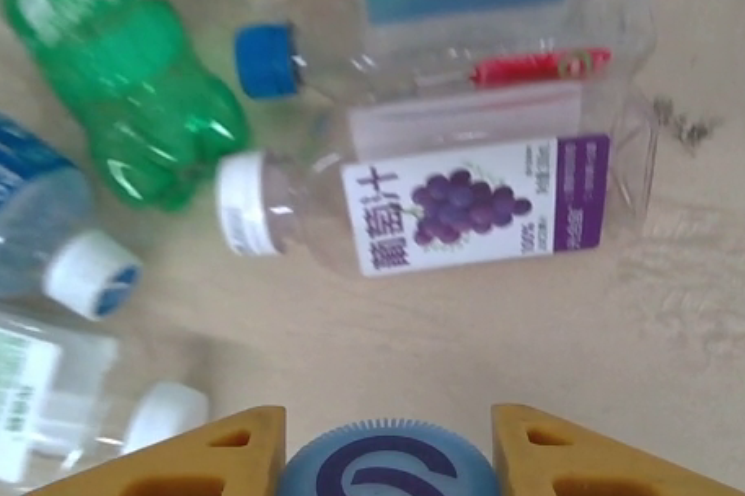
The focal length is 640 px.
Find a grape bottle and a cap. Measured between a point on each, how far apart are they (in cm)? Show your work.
Grape bottle: pixel (524, 170), depth ~ 22.9 cm
Cap: pixel (92, 274), depth ~ 24.2 cm
Difference in the image plane ~ 16.5 cm
Depth difference = 24.2 - 22.9 = 1.3 cm
Straight-line distance = sqrt(difference in the image plane**2 + depth difference**2) = sqrt(16.5**2 + 1.3**2) = 16.6 cm
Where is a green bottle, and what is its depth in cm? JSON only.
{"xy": [106, 38], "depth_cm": 24.3}
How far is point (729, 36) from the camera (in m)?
0.286
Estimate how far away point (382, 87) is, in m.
0.258
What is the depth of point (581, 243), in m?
0.244
